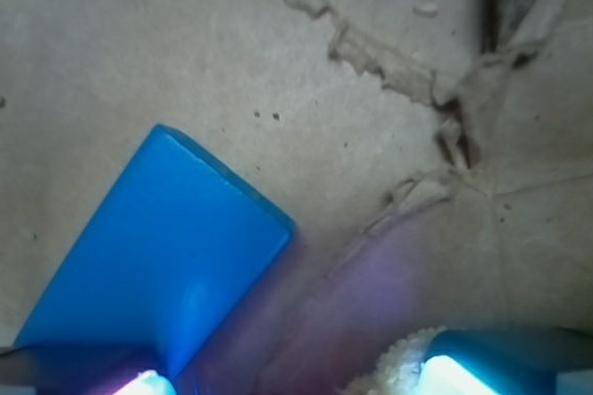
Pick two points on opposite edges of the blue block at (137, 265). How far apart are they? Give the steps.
Actual size ≈ 2.9 cm
Opposite edges: (85, 229), (219, 323)
Size in the image = √((219 − 85)² + (323 − 229)²) = 164 px
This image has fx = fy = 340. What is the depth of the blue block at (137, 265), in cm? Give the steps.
Distance from the camera = focal length × actual size ÷ size in the image = 340 × 2.9 ÷ 164 = 6.0 cm
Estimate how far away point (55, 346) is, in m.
0.064
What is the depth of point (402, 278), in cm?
6.9
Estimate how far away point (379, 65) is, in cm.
6.3
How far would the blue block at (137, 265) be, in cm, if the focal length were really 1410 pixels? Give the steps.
Distance from the camera = focal length × actual size ÷ size in the image = 1410 × 2.9 ÷ 164 = 24.9 cm
